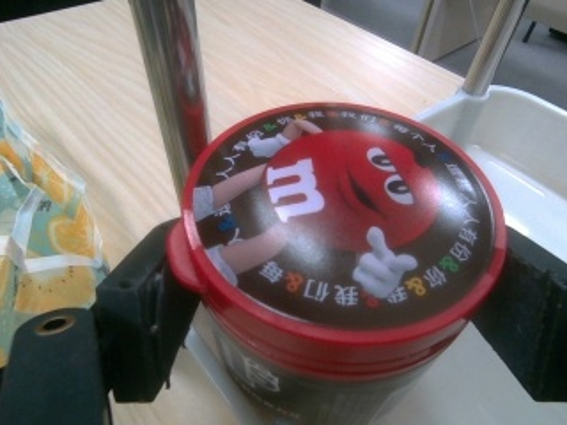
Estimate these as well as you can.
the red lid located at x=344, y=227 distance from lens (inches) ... 3
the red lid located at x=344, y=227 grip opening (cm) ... 6
